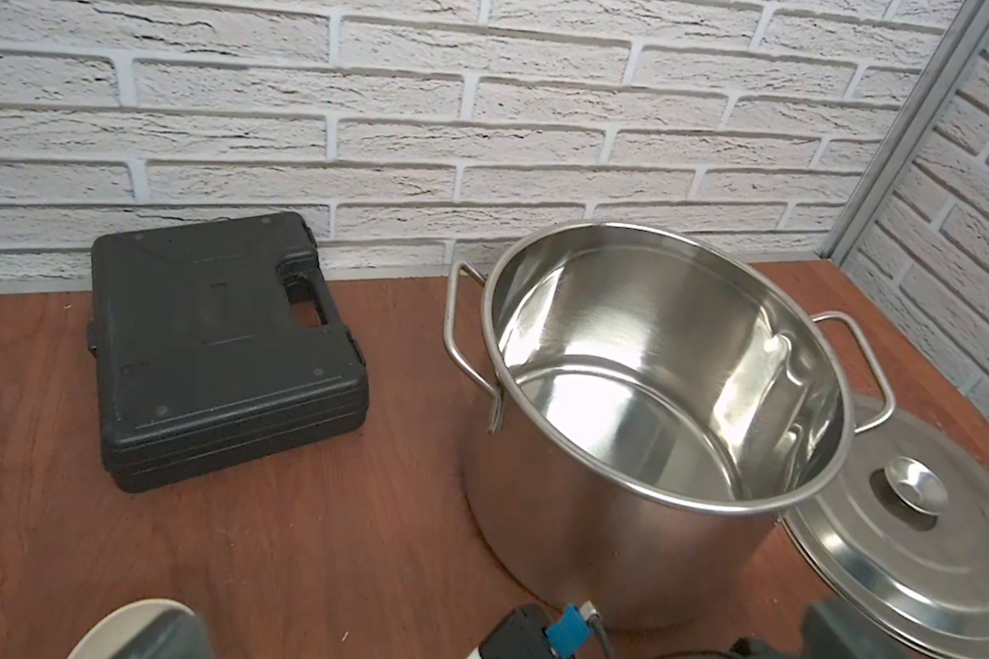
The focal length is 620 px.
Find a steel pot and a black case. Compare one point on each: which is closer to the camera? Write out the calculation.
Steel pot: pixel (673, 418), depth ≈ 59.9 cm
Black case: pixel (221, 383), depth ≈ 46.6 cm
Depths: 46.6 < 59.9
Closer: black case
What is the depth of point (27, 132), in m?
0.54
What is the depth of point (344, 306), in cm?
63.4
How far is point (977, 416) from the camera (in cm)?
69.9
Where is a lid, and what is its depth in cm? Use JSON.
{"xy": [914, 534], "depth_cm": 54.8}
